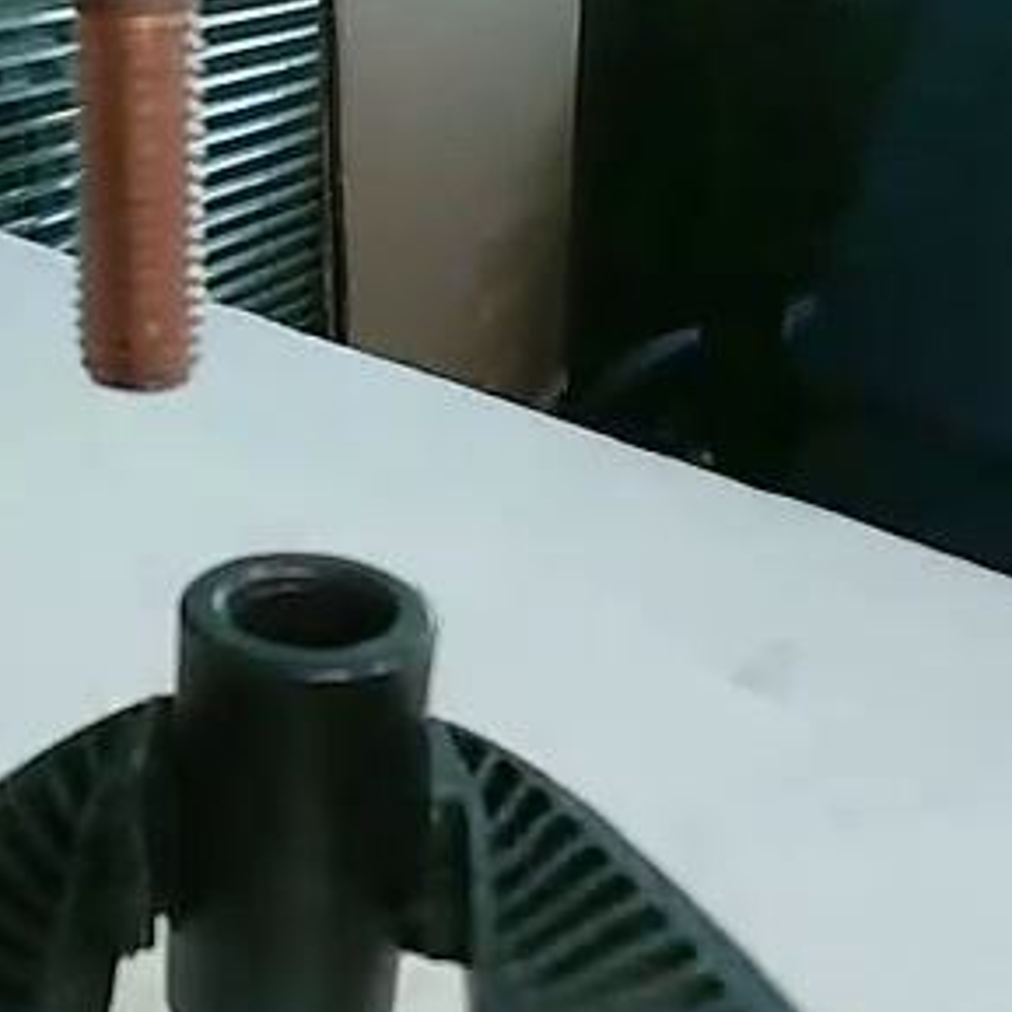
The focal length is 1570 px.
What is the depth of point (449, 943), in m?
0.119
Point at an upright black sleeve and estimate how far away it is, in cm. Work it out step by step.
Pixel: (299, 817)
Edges: (173, 805), (428, 819)
Size in the image = √((428 - 173)² + (819 - 805)²) = 255 px
Actual size ≈ 2.0 cm
Depth = focal length · actual size / size in the image = 1570 · 2.0 / 255 = 12.3 cm
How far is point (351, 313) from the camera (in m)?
1.637
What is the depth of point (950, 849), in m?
0.362
